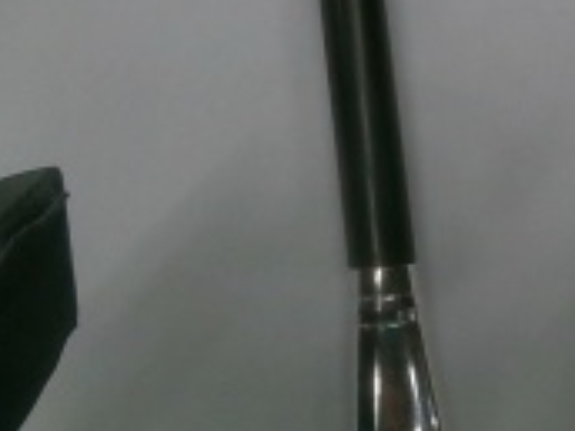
1. How far away does the surface at (28, 215) sit from the point where this was shot (centimeters)? Digits only.
8.5
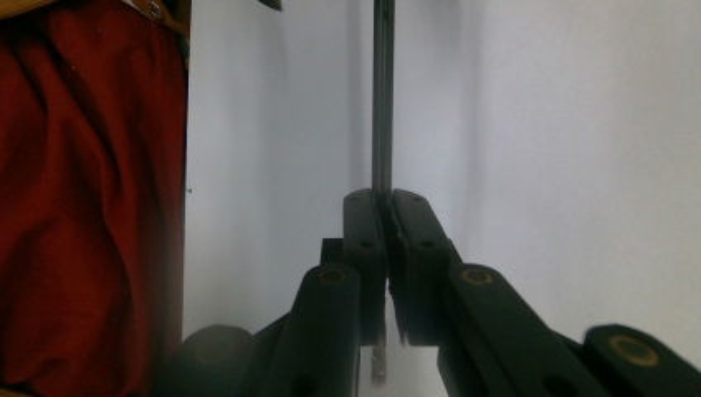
2. How far away does the surface at (688, 311) sit from the point where this was shot (centimeters)? Digits only.
14.1
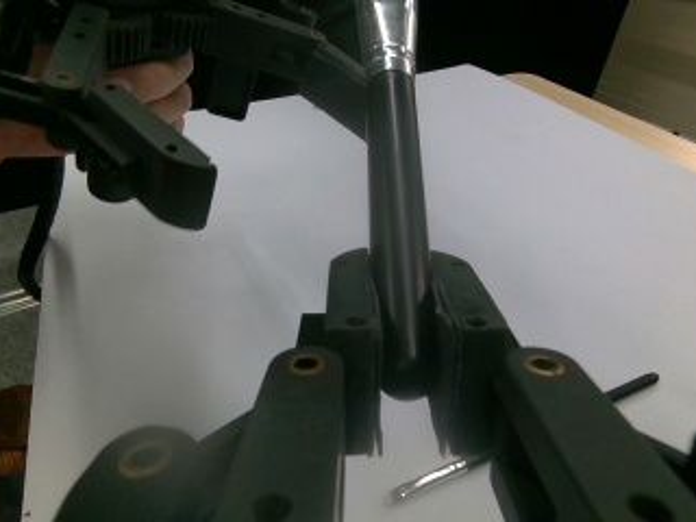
3. How far away does the surface at (103, 379) sit from the point where this was shot (centimeters)? Digits only.
24.5
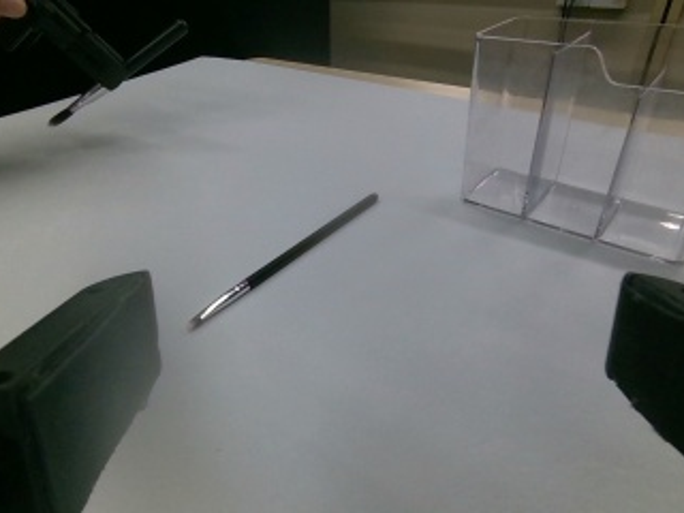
4. How far away does the surface at (358, 208) sit from the point where this was shot (centimeters)? Digits only.
29.8
